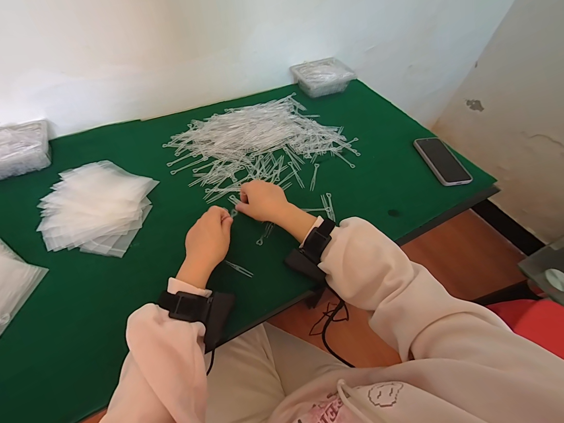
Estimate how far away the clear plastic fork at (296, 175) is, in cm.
57.8
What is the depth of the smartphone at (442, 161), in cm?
62.2
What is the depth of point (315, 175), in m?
0.577
